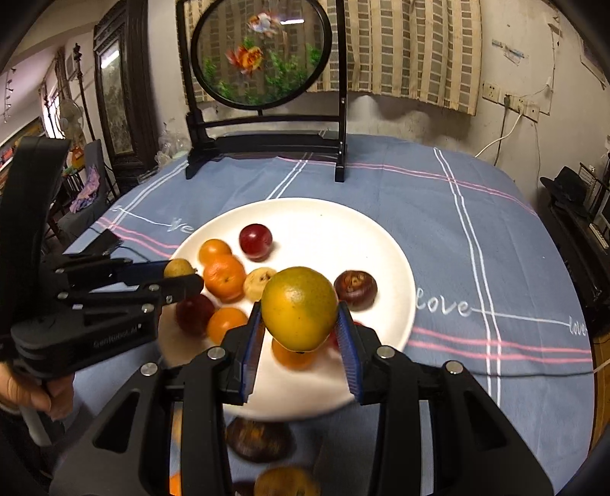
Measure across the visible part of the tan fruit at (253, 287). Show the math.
Actual span ≈ 3.3 cm
Endpoints: (247, 298), (266, 267)
Span in the image = sqrt((266 - 247)^2 + (298 - 267)^2) = 36 px
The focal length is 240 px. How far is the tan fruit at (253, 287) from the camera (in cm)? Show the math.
Distance = focal length * actual span / span in the image = 240 * 3.3 / 36 = 22.0 cm
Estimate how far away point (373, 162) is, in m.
0.445
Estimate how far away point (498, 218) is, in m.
0.286
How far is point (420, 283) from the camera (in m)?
0.231
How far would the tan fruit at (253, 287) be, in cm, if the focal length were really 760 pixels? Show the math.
Distance = focal length * actual span / span in the image = 760 * 3.3 / 36 = 69.7 cm
